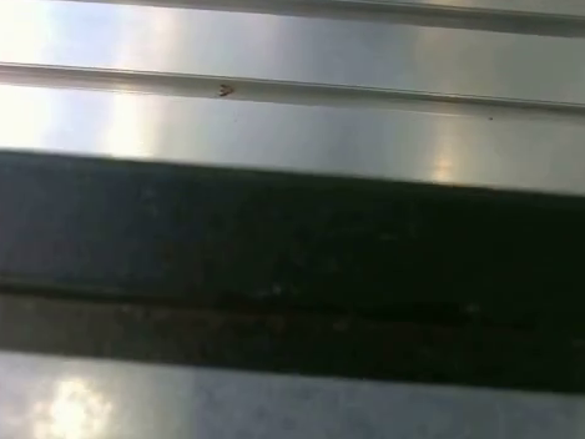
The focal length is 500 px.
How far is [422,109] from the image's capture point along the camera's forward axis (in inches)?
8.59

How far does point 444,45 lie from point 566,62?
5.3 centimetres

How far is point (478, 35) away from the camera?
22.1cm

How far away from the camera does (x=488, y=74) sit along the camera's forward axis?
0.719 feet

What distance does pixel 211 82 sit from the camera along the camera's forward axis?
21.3 centimetres

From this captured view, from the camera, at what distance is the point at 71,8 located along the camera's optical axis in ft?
0.686

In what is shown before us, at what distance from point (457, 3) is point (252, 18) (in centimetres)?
8.9

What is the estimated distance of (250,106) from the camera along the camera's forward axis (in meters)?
0.213

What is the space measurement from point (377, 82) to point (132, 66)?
105 millimetres

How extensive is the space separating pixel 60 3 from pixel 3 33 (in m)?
0.028

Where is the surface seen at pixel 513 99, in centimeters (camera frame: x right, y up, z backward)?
(9.3, 5.1, -21.7)

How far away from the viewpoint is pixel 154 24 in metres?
0.211

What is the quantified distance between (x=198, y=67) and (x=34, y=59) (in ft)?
0.234

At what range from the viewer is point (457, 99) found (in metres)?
0.217

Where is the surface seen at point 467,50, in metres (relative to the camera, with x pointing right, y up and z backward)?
(0.075, 0.073, -0.220)

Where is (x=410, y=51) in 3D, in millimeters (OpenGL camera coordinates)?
(51, 72, -218)

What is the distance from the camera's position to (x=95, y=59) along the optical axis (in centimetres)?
20.7
